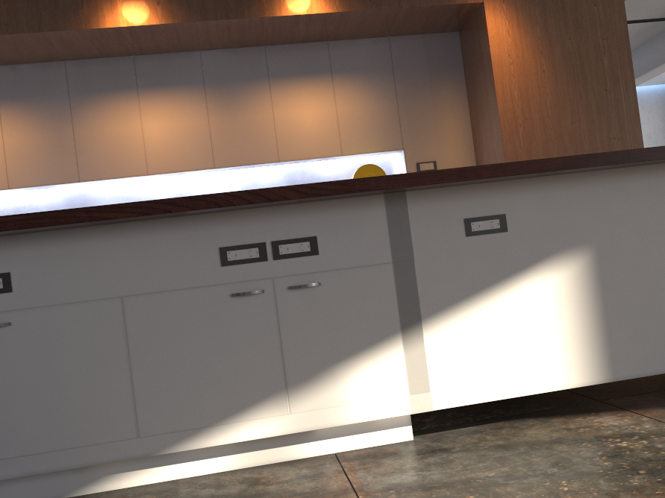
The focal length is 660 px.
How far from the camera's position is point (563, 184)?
98.1 inches

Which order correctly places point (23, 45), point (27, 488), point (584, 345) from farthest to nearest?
point (23, 45), point (584, 345), point (27, 488)

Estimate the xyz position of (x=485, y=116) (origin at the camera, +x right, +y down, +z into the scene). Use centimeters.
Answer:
(114, -99, 493)

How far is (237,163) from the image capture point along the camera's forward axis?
499cm

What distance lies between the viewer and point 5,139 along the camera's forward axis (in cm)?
479

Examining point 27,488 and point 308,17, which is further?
point 308,17

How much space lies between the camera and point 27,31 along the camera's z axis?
432 cm

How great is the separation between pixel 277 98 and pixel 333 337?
3.11 m

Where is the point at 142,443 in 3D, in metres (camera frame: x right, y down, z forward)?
(-0.64, 0.66, 2.25)

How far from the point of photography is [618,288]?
2498mm

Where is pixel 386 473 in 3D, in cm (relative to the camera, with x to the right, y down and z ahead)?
(17, 71, 206)

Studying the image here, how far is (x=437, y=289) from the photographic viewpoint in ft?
7.89

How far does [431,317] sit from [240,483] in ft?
2.87

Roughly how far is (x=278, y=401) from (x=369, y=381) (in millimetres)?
333

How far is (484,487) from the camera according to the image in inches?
71.8

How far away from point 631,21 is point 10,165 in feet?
24.4

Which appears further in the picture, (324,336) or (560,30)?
(560,30)

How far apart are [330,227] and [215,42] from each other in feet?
9.86

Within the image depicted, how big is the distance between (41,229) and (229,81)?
3089 millimetres

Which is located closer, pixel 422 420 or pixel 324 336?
pixel 324 336

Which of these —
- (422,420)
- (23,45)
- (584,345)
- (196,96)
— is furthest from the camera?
(196,96)

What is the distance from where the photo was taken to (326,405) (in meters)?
2.33

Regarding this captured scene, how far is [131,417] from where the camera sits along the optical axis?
88.3 inches
